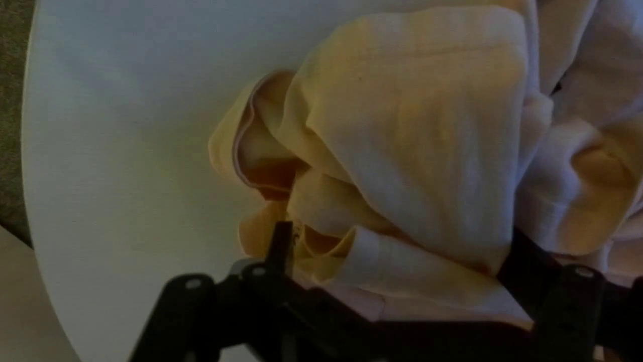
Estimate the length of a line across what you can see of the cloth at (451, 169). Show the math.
Actual size ≈ 15.6 cm
Edges: (259, 191), (611, 151)
Size in pixels = √((611 − 259)² + (191 − 151)²) = 354 px
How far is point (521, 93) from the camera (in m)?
0.124
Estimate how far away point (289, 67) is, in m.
0.200
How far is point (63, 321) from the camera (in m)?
0.395
